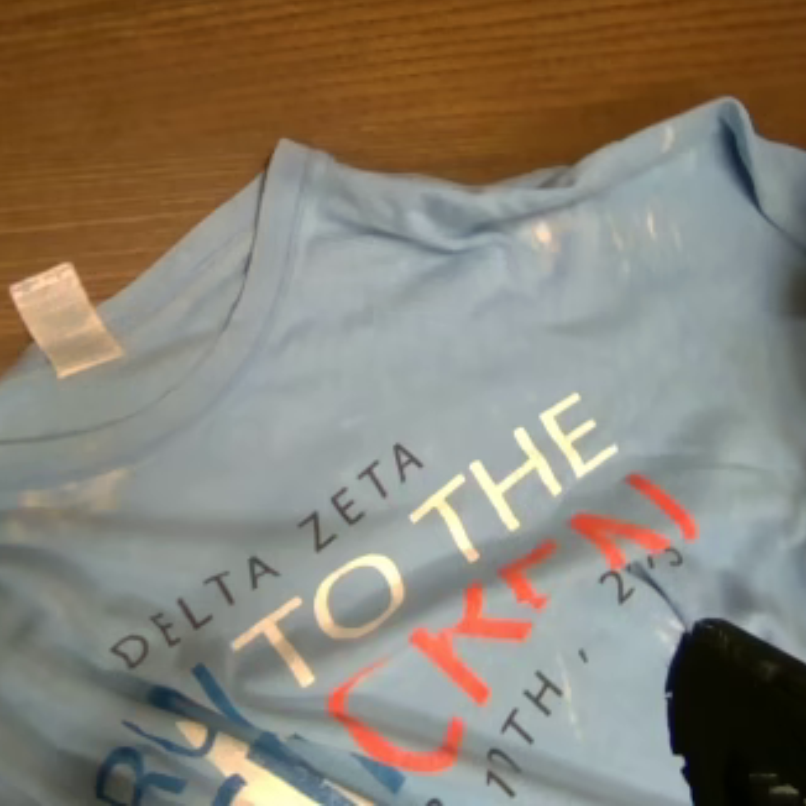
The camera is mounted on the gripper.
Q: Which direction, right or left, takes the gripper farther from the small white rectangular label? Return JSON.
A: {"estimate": "right"}
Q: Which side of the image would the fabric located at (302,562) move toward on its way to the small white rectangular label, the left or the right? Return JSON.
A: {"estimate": "left"}
